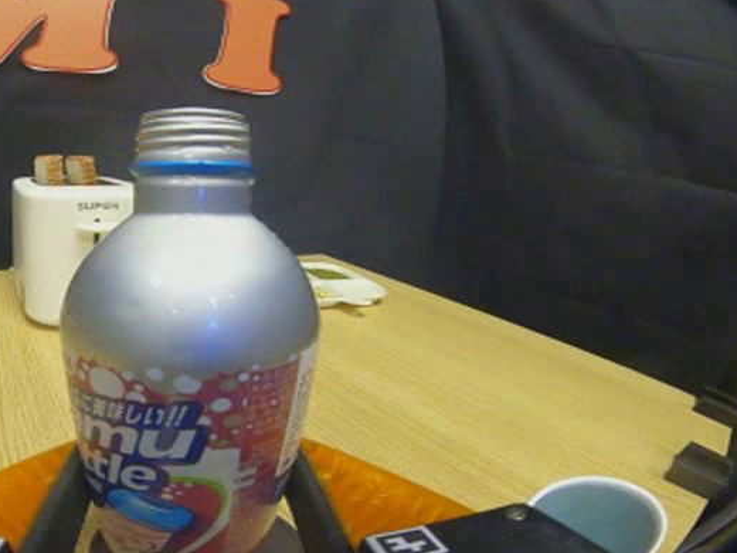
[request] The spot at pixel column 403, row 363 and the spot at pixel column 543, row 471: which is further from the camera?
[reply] spot at pixel column 403, row 363
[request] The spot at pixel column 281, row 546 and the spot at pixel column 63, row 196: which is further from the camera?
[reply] spot at pixel column 63, row 196
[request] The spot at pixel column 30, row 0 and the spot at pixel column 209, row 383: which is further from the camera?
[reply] spot at pixel column 30, row 0
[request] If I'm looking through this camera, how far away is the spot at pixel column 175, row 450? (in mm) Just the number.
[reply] 92
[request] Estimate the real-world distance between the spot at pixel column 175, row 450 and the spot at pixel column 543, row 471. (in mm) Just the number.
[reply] 274
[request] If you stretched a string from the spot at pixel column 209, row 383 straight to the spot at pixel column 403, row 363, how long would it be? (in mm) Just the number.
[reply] 321
